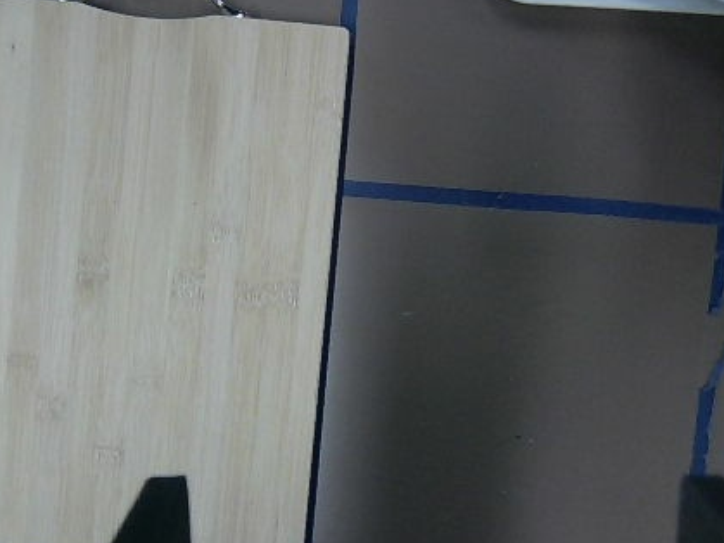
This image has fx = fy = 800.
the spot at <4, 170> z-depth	47.5cm.
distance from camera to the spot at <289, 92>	47.2cm.
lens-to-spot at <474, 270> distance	49.0cm.
